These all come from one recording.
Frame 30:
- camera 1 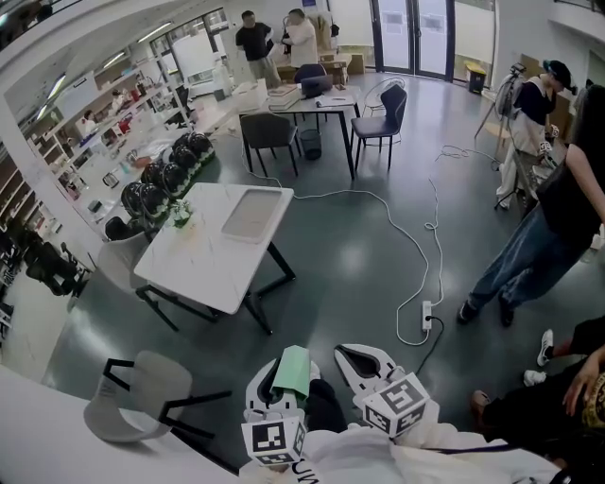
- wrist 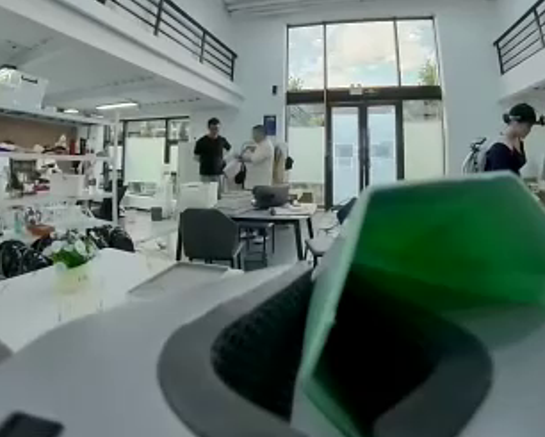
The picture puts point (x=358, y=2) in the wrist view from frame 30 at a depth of 4.3m.
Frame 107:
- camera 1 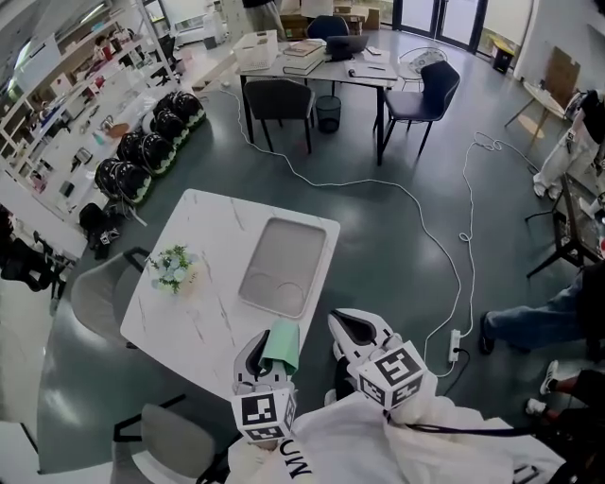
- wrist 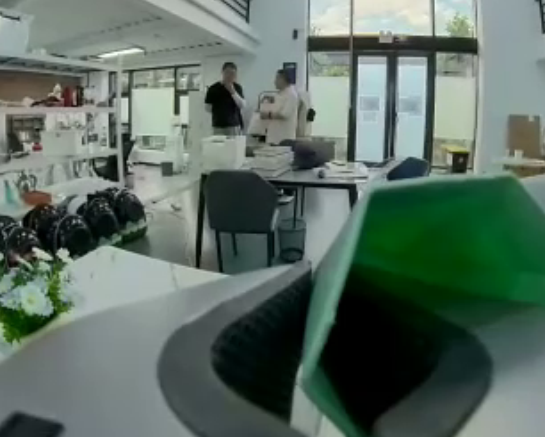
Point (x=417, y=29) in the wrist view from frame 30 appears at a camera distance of 4.3m.
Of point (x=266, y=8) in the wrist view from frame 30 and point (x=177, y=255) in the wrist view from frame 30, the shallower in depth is point (x=177, y=255) in the wrist view from frame 30.
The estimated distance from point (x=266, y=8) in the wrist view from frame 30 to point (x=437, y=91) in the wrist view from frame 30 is 4.3m.
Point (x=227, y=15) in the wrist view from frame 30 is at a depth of 5.1m.
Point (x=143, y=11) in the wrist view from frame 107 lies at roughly 3.0m from the camera.
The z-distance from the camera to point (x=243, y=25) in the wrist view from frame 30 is 5.3m.
